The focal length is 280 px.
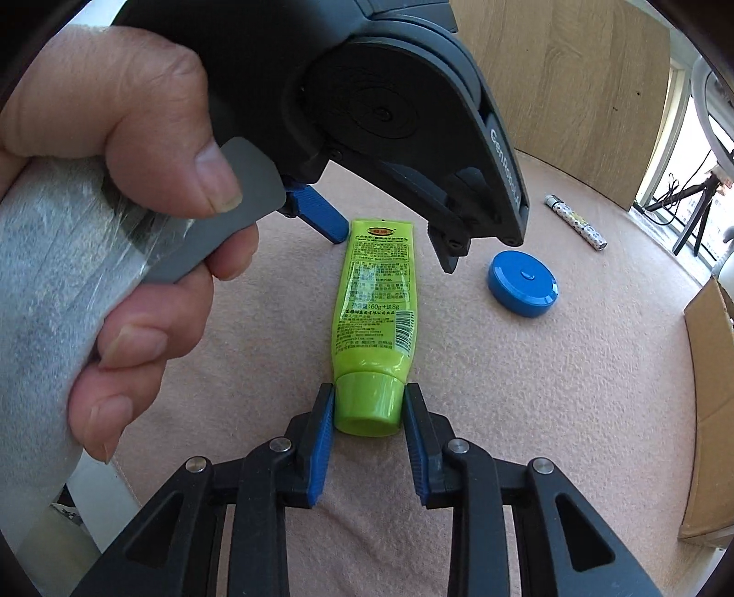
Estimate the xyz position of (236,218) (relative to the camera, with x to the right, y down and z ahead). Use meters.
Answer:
(-0.031, -0.024, 0.059)

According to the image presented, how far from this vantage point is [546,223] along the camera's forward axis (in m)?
0.22

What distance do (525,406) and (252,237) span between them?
141 millimetres

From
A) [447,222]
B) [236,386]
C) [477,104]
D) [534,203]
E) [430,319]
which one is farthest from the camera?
[534,203]

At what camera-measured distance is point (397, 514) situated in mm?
98

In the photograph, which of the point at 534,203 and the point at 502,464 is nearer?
the point at 502,464

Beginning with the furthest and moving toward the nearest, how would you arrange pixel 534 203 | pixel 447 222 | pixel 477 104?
1. pixel 534 203
2. pixel 447 222
3. pixel 477 104

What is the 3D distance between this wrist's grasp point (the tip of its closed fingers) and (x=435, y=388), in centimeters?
3.2

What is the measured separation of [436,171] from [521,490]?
9.5cm

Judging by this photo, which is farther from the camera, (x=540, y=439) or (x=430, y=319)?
(x=430, y=319)

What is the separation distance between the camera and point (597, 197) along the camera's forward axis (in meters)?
0.29

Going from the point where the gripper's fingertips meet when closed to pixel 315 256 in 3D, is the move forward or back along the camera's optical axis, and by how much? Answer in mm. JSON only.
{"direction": "forward", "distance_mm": 53}

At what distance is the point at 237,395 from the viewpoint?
0.13 meters

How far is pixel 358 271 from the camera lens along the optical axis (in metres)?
0.16

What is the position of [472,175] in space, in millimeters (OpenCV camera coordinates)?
(34, -46, 79)

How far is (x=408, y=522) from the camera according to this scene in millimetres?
95

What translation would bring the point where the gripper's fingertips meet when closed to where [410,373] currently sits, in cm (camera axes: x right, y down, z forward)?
(1.9, -1.0, 0.7)

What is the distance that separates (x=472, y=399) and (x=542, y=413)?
42 mm

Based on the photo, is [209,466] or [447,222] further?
[447,222]

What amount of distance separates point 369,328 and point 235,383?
73 mm

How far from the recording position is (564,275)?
7.17 inches

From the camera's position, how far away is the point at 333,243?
190 millimetres

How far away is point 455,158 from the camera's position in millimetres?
63

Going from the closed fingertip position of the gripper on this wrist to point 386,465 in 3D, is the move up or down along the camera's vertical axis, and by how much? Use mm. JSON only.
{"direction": "down", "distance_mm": 27}

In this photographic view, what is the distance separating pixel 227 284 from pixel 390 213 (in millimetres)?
133

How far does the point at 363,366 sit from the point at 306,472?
5.2 centimetres

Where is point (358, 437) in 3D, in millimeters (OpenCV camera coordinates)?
(-4, 53, 118)
